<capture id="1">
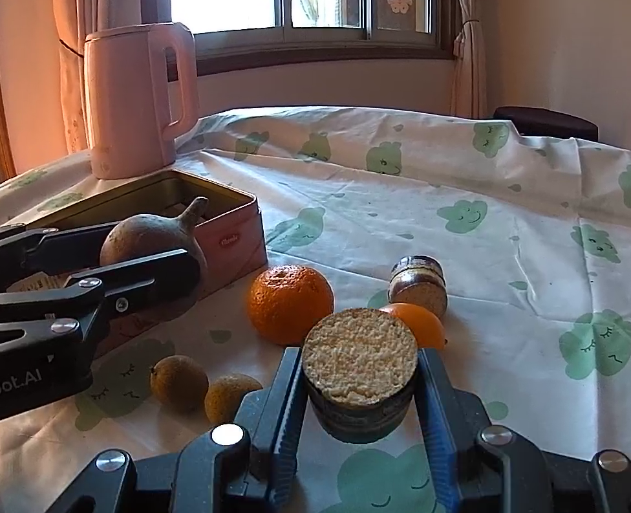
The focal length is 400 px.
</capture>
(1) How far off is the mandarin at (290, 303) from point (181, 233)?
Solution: 66 millimeters
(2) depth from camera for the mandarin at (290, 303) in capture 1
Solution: Roughly 197 millimeters from the viewpoint.
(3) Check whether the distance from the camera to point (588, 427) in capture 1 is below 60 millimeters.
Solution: No.
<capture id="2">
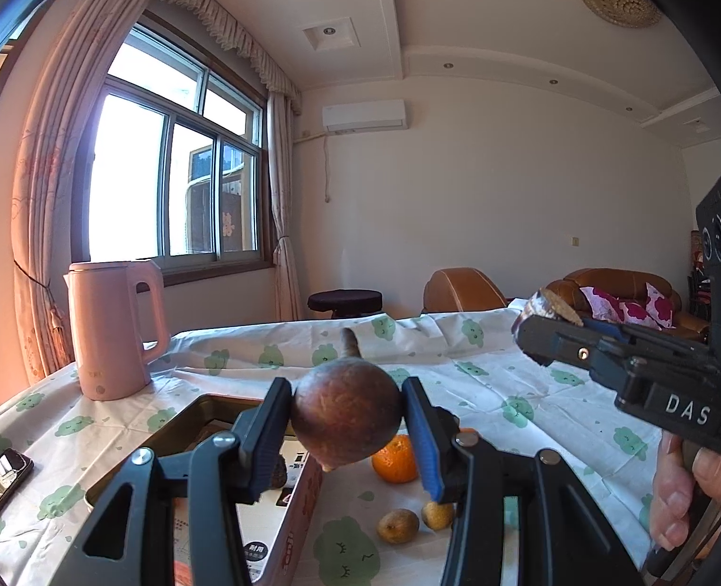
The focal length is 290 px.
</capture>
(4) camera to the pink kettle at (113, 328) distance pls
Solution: About 317 millimeters from the camera.
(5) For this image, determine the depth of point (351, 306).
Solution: Estimated at 2184 millimeters.
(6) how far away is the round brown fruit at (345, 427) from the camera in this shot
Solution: I'd say 92 millimeters.
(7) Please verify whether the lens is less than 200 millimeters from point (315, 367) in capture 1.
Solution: Yes.
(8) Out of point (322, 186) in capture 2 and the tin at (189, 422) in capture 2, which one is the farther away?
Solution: Point (322, 186) in capture 2 is farther.
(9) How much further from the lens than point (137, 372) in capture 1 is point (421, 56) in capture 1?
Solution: 1720 millimeters farther.
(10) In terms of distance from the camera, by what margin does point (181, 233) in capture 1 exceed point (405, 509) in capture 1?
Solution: About 39 millimeters.
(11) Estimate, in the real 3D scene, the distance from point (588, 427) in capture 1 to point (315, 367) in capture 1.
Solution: Close to 133 millimeters.
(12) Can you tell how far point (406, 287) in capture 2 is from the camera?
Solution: Roughly 2646 millimeters from the viewpoint.
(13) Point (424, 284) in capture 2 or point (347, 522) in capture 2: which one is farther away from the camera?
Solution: The more distant is point (424, 284) in capture 2.
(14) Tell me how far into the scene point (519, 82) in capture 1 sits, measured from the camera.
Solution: Maybe 2125 millimeters.
